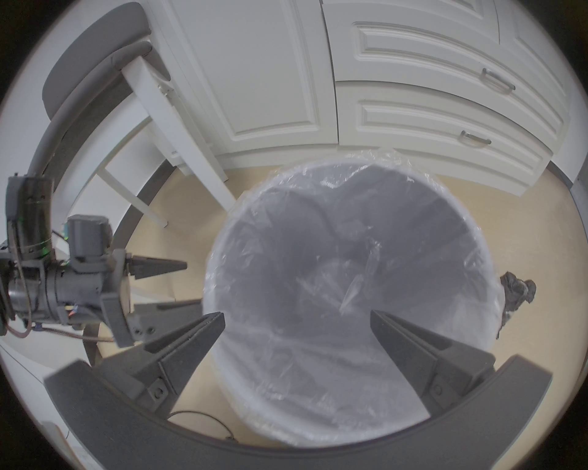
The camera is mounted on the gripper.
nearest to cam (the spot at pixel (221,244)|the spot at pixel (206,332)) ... the spot at pixel (206,332)
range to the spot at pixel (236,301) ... 13.3 cm
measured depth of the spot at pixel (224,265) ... 12.9 cm
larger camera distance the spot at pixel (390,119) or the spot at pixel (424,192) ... the spot at pixel (390,119)
